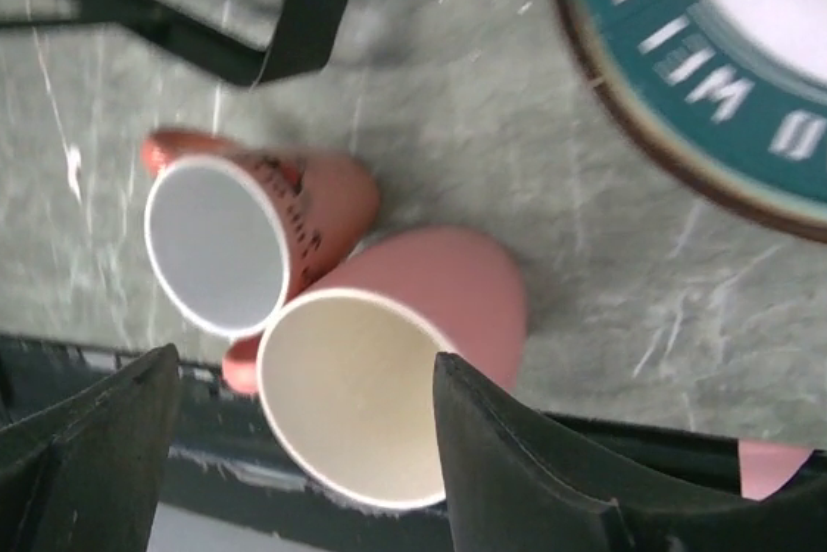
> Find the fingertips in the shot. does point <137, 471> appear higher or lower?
Point <137, 471> is lower in the shot.
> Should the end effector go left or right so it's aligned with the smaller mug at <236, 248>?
From what I can see, left.
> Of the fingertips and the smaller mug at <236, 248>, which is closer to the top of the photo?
The smaller mug at <236, 248> is closer to the top edge than the fingertips.
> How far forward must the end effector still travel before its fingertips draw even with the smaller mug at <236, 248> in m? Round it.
The smaller mug at <236, 248>: 0.09 metres.
